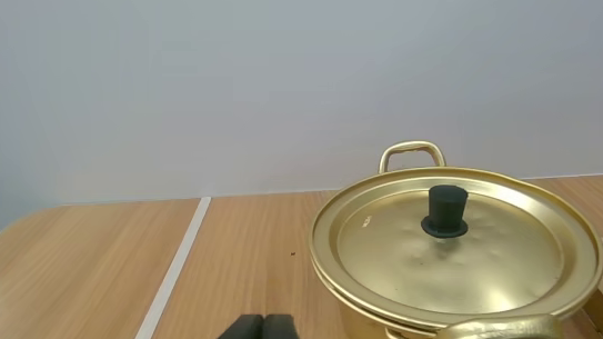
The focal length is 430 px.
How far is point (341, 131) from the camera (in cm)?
44.5
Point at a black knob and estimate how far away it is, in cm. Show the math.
Location: (443, 222)
Edge pixels: (444, 185), (444, 237)
Size in the image = 237 - 185 = 52 px
Physical size ≈ 3.1 cm
Depth = focal length * physical size / size in the image = 430 * 3.1 / 52 = 25.6 cm
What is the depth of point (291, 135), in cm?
44.8
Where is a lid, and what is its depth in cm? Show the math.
Location: (433, 248)
Edge pixels: (330, 200), (583, 302)
Size in the image = sqrt((583 - 330)^2 + (302 - 200)^2) = 273 px
Physical size ≈ 16.8 cm
Depth = focal length * physical size / size in the image = 430 * 16.8 / 273 = 26.5 cm
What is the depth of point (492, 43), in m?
0.39
